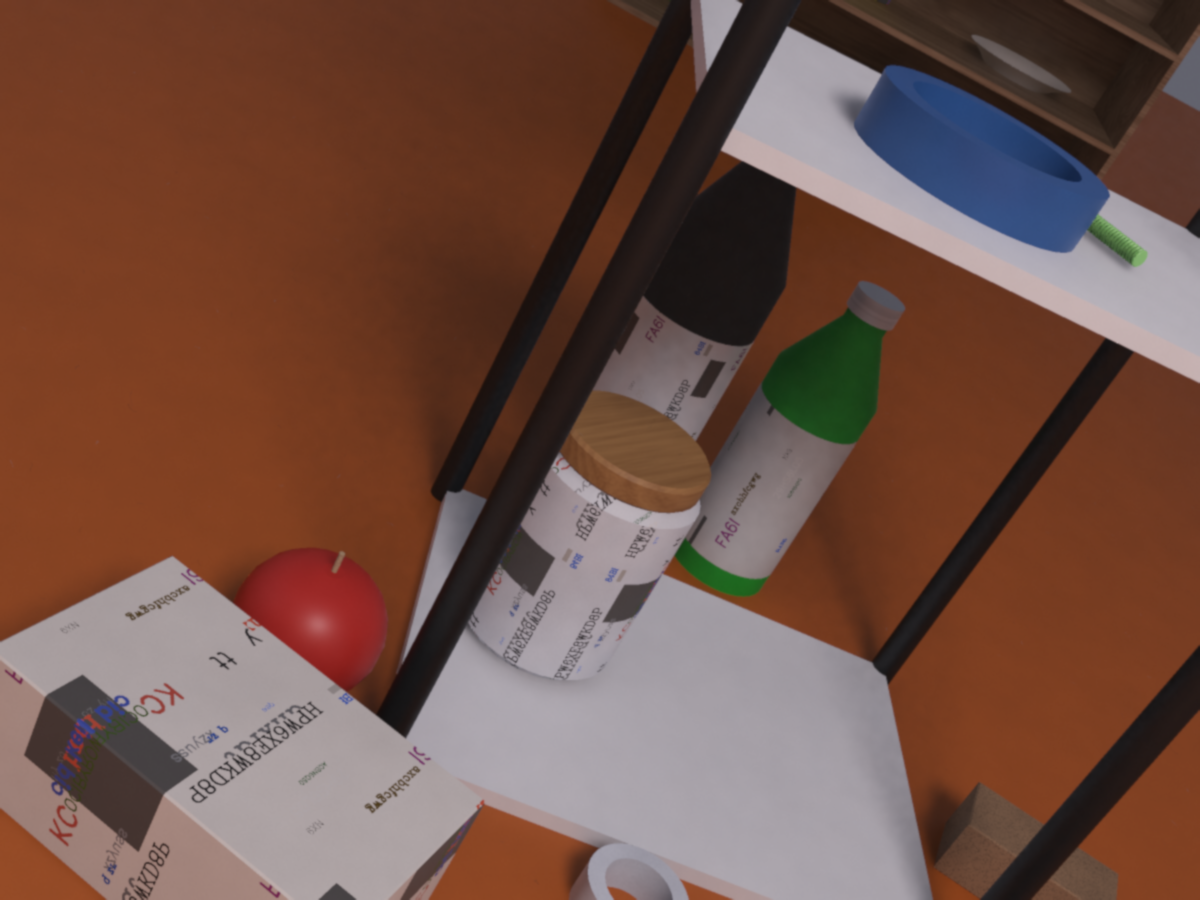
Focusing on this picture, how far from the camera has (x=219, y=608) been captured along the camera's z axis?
569 mm

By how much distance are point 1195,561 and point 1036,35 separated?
122.3cm

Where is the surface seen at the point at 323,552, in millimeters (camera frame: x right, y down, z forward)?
(-121, 45, 627)

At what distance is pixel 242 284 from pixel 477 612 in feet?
1.074

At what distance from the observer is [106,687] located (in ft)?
1.671

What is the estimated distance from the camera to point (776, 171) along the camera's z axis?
49.0 centimetres

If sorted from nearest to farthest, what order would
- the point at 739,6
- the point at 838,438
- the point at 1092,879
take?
1. the point at 739,6
2. the point at 1092,879
3. the point at 838,438

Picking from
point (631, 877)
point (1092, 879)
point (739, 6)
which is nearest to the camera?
point (631, 877)

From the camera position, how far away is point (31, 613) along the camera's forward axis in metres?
0.606

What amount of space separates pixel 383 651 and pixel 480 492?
6.83 inches

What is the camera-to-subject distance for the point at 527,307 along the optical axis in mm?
757

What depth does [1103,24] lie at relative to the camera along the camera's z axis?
2216 millimetres

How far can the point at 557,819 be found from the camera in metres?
0.638

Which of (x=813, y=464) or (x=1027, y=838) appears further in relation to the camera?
(x=813, y=464)

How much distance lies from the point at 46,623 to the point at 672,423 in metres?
0.315

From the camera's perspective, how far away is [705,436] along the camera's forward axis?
1.040 meters

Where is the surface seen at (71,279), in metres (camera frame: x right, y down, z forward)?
(-0.306, -0.099, 0.832)

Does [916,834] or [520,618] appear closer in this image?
[520,618]

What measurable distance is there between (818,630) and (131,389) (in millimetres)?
428

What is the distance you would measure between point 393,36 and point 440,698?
98.9 cm

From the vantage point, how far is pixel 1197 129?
423.7 cm

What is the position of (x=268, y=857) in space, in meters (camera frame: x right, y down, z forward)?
(-0.111, 0.136, 0.480)
